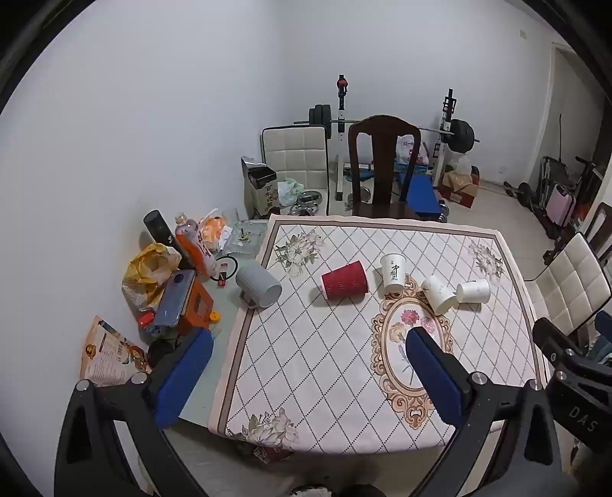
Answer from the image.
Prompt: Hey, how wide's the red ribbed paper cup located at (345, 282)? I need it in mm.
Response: Approx. 72 mm

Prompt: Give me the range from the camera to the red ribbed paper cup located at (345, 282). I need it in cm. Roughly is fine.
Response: Approx. 55 cm

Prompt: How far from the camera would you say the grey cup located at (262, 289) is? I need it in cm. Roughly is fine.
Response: Approx. 55 cm

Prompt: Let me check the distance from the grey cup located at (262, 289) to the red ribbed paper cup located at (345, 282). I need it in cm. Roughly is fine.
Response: Approx. 20 cm

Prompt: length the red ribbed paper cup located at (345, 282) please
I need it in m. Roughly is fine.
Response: Approx. 0.10 m

